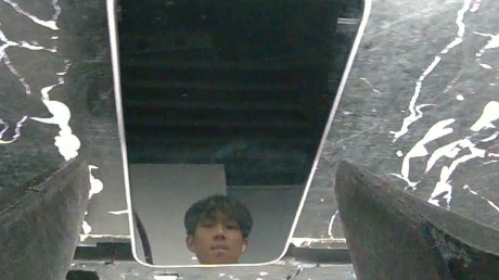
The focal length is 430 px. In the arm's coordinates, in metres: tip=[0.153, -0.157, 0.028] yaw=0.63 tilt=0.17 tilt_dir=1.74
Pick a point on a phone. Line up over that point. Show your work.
Phone: pixel (235, 46)
Going straight down, the gripper lands at: (209, 156)
Offset right in the image ≈ 0.008 m
Offset up in the image ≈ 0.047 m
Image right, in the arm's axes = (cos(yaw), sin(yaw)) = (cos(0.63), sin(0.63)) = (0.808, 0.589)
Image up, in the arm's axes = (-sin(yaw), cos(yaw)) = (-0.589, 0.808)
Move = offset right × image right + offset up × image up = 0.008 × (0.808, 0.589) + 0.047 × (-0.589, 0.808) = (-0.021, 0.043) m
Target = tip + move = (0.153, -0.157) + (-0.021, 0.043) = (0.132, -0.114) m
Length of the move = √((-0.021)² + 0.043²) = 0.048 m
Lined up before the move (within 0.02 m)? 0.048 ≥ 0.02, so no
